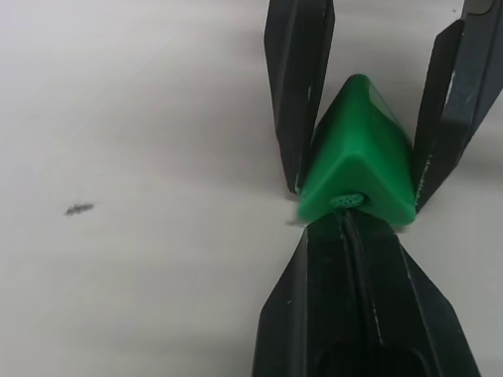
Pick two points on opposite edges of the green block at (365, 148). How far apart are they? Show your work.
Physical span ≈ 2.7 cm
Edge pixels: (312, 147), (411, 150)
Span in pixels = √((411 - 312)² + (150 - 147)²) = 99 px
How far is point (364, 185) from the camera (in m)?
0.092
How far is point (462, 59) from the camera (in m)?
0.089
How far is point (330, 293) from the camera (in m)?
0.063
